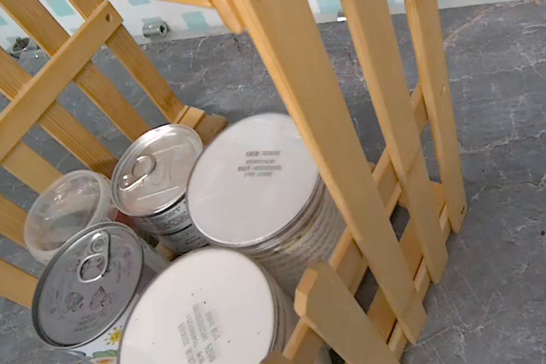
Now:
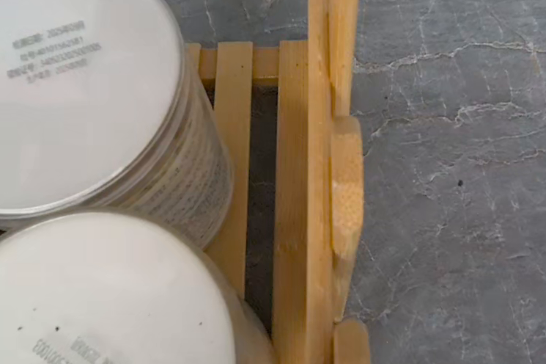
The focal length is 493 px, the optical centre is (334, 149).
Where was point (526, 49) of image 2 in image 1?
out of view
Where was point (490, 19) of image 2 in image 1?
out of view
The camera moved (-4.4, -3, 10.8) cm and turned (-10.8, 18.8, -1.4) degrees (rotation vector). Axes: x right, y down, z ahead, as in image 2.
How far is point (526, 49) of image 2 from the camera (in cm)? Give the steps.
Same point in image 1: out of view, so can't triangulate
Depth by eye ≈ 30.8 cm
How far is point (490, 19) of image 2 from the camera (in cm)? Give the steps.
Same point in image 1: out of view, so can't triangulate
Depth by eye ≈ 31.6 cm
